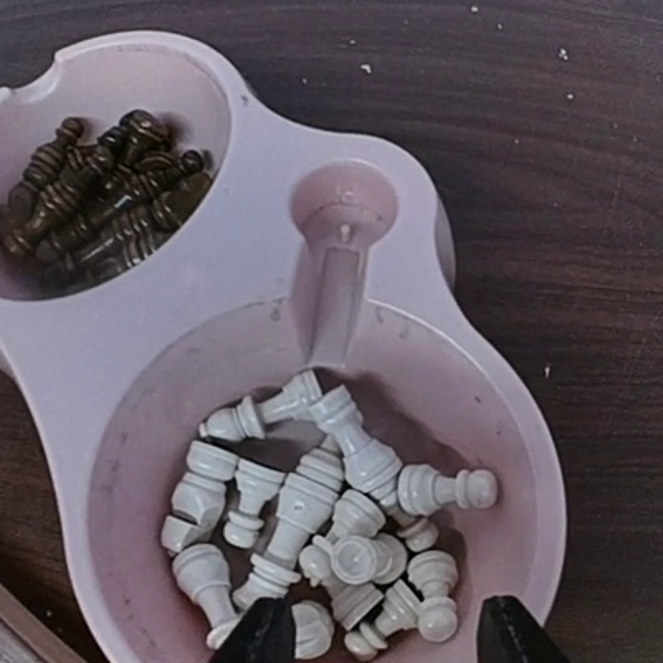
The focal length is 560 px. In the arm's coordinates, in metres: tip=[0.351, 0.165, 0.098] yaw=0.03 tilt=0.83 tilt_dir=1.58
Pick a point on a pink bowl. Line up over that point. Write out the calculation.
Pink bowl: pixel (336, 290)
Spot straight below the gripper: (380, 601)
Gap right in the picture ≈ -0.013 m
Gap up in the picture ≈ 0.094 m
Picture right, in the arm's axes = (cos(yaw), sin(yaw)) = (cos(0.03), sin(0.03)) = (1.000, 0.030)
Picture up, in the arm's axes = (-sin(yaw), cos(yaw)) = (-0.030, 1.000)
Move = gap right * picture right + gap up * picture up = -0.013 * (1.000, 0.030) + 0.094 * (-0.030, 1.000) = (-0.016, 0.094) m
New position = tip + move = (0.351, 0.165) + (-0.016, 0.094) = (0.335, 0.259) m
Length of the move = sqrt((-0.016)^2 + 0.094^2) = 0.095 m
Lined up before the move (within 0.02 m)? 0.095 >= 0.02, so no
